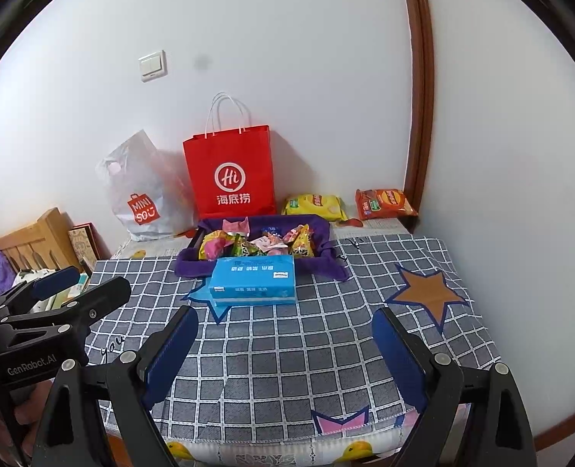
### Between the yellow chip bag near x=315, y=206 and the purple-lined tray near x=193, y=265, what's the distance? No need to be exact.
38 centimeters

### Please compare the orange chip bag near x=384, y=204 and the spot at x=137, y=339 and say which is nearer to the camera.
The spot at x=137, y=339

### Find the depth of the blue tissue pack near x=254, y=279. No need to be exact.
41 centimeters

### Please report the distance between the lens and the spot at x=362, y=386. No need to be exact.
27 centimeters

